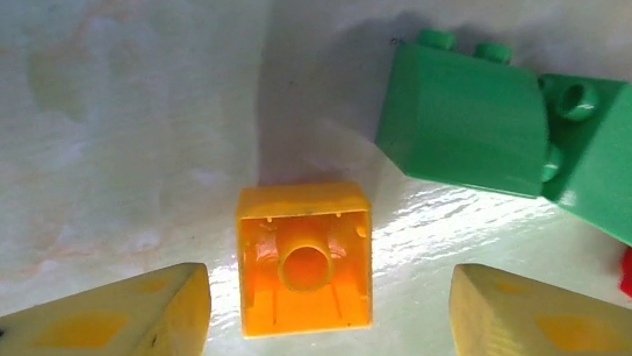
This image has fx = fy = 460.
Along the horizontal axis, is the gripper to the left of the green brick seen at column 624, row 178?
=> yes
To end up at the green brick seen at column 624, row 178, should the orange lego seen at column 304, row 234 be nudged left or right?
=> right
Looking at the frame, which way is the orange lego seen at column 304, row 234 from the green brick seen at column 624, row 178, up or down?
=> down
